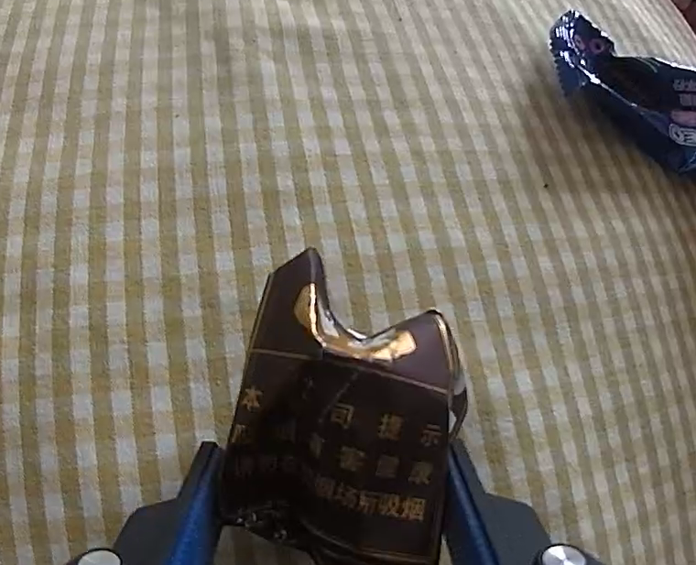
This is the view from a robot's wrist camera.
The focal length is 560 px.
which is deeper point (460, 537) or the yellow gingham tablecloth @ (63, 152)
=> yellow gingham tablecloth @ (63, 152)
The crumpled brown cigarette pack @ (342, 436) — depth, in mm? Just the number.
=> 99
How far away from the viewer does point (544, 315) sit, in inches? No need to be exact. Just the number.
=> 7
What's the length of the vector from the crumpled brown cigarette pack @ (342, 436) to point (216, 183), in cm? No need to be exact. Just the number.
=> 10
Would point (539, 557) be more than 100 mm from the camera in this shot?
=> no
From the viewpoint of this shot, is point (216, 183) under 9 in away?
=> yes
